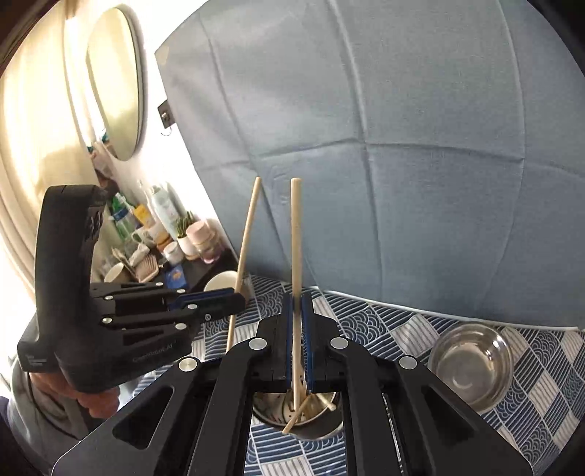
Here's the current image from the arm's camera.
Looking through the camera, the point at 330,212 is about 13 inches away.
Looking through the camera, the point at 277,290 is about 21 inches away.
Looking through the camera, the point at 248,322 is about 19 inches away.
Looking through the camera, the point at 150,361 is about 3 inches away.
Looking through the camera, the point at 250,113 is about 12 inches away.
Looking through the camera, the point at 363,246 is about 14 inches away.
